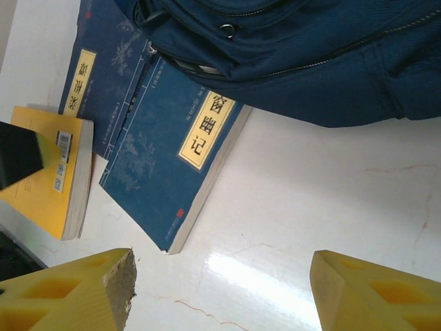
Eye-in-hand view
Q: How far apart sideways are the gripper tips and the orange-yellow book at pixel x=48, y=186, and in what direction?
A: left by 0.21 meters
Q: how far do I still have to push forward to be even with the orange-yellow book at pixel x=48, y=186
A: 0.21 meters
